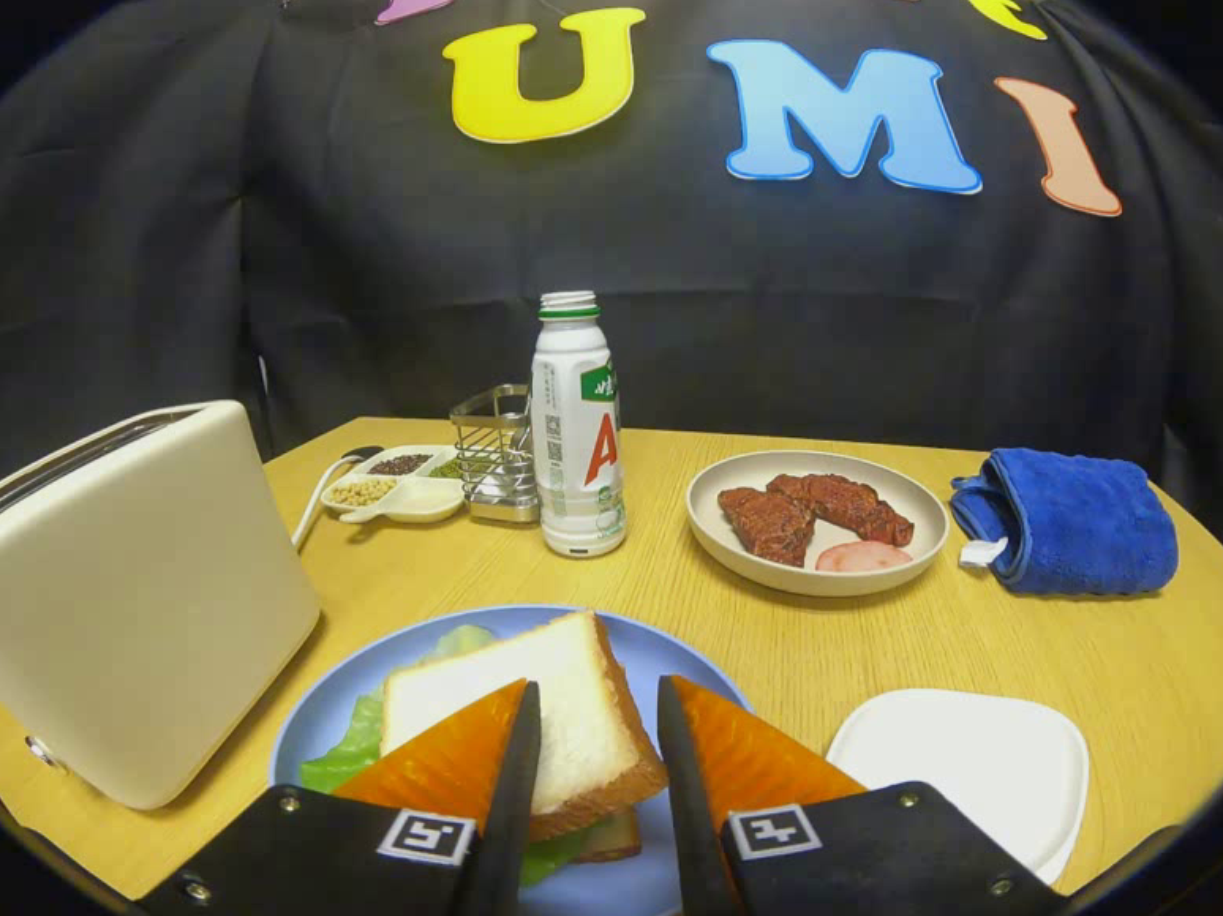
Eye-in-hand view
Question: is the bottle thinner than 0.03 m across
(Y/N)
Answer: N

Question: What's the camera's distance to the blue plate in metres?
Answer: 0.239 m

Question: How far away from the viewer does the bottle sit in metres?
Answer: 0.340 m

